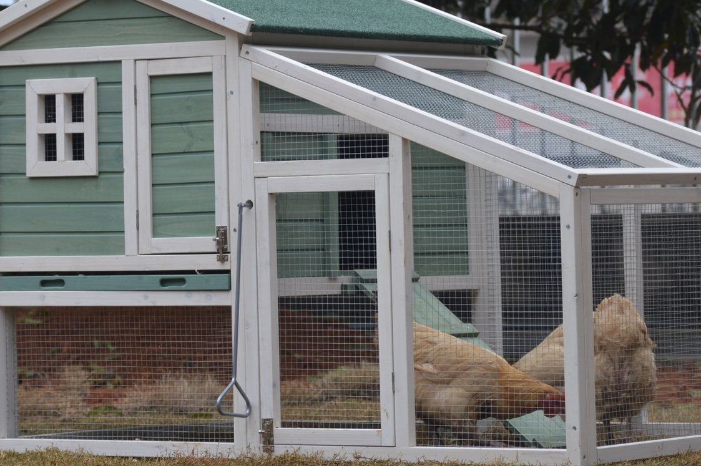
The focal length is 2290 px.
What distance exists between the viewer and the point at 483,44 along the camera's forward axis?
40.4ft

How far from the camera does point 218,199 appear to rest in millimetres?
10576

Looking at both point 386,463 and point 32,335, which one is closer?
point 386,463

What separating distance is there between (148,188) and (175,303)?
0.56m

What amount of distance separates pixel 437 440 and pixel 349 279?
0.84m

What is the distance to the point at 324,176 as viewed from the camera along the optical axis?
10.2m

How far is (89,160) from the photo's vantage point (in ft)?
35.8

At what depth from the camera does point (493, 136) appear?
10152 mm

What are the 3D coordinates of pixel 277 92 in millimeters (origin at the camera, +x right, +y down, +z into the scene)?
(-340, -658, 10646)

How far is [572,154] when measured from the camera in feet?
32.5

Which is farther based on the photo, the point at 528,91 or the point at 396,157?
the point at 528,91

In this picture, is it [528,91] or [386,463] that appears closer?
[386,463]

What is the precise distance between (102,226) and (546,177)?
255 centimetres

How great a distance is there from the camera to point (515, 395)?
971 cm

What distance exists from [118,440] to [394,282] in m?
1.80

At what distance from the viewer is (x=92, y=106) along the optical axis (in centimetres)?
1091

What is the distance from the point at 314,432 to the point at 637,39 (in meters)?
7.13

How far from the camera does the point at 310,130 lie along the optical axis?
10.5 m

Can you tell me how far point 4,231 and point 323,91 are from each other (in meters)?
2.01

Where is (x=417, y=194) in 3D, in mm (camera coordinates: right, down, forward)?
(305, -175, 10335)

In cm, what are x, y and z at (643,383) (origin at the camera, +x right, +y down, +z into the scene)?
(126, 64, 980)
